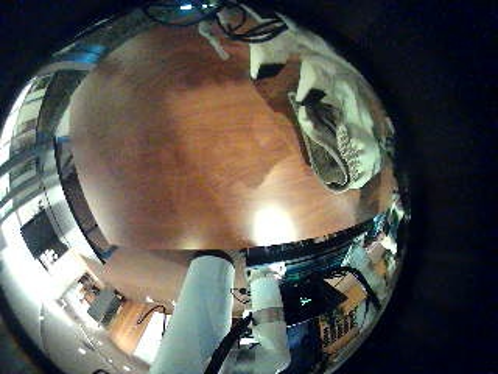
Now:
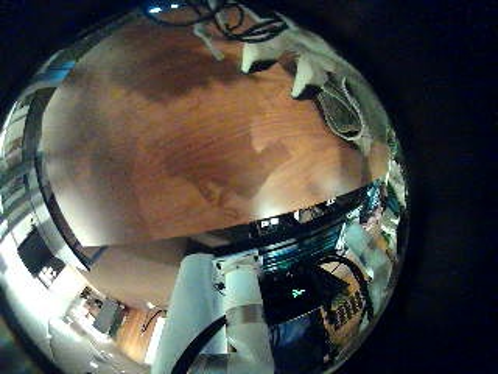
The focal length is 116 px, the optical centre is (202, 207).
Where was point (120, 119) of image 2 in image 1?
[202, 133]
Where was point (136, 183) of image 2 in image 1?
[207, 200]
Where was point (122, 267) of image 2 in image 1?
[128, 258]
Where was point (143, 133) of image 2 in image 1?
[228, 157]
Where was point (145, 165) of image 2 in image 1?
[222, 187]
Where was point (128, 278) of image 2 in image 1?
[132, 269]
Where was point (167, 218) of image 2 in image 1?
[227, 233]
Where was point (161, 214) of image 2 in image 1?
[223, 229]
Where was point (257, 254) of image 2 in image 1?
[283, 266]
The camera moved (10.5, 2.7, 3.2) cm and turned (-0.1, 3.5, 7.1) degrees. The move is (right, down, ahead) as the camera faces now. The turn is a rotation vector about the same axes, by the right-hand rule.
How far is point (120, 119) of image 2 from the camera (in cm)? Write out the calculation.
Match in image 1: (202, 133)
Lens distortion: too large to triangulate
Depth ≈ 12.9 cm
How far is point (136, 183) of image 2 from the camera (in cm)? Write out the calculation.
Match in image 1: (207, 200)
Lens distortion: too large to triangulate
Depth ≈ 17.6 cm
